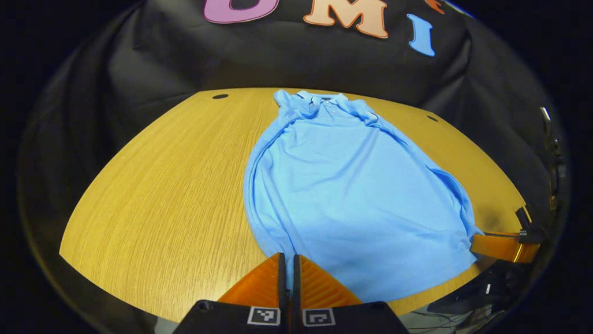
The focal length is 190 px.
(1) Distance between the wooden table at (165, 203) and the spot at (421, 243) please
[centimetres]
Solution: The Euclidean distance from the wooden table at (165, 203) to the spot at (421, 243) measures 29.7 centimeters.
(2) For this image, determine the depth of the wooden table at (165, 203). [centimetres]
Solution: Along the camera's viewing axis, the wooden table at (165, 203) is 17.5 centimeters out.
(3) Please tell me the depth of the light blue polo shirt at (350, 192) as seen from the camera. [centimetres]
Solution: The picture puts the light blue polo shirt at (350, 192) at a depth of 21.1 centimeters.
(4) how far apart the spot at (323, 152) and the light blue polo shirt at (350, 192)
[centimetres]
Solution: The 3D distance between the spot at (323, 152) and the light blue polo shirt at (350, 192) comes to 9.1 centimeters.
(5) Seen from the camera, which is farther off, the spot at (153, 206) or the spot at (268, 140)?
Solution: Comparing how far the spot at (153, 206) and the spot at (268, 140) are from the camera, the farther is the spot at (268, 140).
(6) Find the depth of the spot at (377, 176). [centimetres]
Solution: The spot at (377, 176) appears at a camera distance of 24.1 centimeters.
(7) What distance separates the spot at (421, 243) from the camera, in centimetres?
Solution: Measured from the camera, the spot at (421, 243) is 15.0 centimeters away.
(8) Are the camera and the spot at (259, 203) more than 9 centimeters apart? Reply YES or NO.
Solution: YES
